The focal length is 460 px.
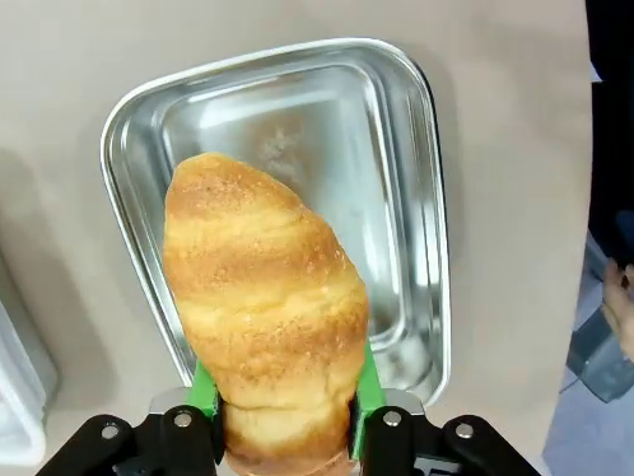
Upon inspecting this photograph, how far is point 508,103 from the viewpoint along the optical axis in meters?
0.217

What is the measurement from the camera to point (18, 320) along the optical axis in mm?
230

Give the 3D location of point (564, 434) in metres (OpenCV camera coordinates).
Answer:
(1.113, 0.869, 1.714)

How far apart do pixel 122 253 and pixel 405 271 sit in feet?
0.502

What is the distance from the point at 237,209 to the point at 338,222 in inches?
5.35

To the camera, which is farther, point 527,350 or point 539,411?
point 539,411

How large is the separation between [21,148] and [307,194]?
6.14 inches

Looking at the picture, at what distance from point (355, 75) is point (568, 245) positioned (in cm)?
16.7

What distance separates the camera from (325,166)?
22.4cm

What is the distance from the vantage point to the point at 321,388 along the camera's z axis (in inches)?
4.21

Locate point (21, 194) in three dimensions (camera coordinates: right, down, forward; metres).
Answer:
(-0.163, -0.024, 0.217)

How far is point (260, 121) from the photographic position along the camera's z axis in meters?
0.213

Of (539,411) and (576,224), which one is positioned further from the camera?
(539,411)

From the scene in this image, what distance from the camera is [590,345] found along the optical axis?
0.954m

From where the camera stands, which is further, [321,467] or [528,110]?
[528,110]

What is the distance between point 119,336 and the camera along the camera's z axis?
0.258 m

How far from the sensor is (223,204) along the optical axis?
10.5 centimetres

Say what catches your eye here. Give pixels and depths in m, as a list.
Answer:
- open steel container (373,161): 0.221 m
- golden croissant (265,313): 0.103 m
